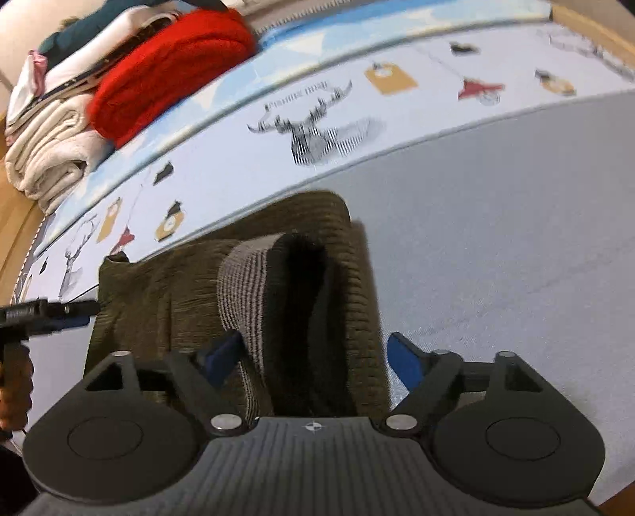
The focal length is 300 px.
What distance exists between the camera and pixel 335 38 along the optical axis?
56.7cm

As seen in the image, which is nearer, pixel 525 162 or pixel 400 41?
pixel 525 162

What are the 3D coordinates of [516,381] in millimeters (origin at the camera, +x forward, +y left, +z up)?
(71, -62, -36)

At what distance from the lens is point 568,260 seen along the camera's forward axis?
0.169m

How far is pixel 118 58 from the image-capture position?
2.035 feet

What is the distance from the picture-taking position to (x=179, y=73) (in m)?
0.652

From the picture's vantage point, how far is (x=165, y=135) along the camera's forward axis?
630 mm

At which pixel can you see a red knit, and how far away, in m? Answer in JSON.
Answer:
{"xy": [171, 68], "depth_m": 0.626}

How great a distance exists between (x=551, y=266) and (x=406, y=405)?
0.641 feet

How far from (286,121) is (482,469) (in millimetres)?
473

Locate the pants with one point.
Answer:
[159,298]

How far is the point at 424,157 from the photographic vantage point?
0.278 m

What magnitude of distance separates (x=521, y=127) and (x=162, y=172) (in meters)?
0.613

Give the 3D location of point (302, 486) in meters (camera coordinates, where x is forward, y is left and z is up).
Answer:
(0.040, 0.002, -0.037)

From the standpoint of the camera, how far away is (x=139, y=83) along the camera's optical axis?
2.065 feet

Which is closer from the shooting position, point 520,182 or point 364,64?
point 520,182

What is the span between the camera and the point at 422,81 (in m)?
0.356

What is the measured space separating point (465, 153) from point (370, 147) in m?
0.110
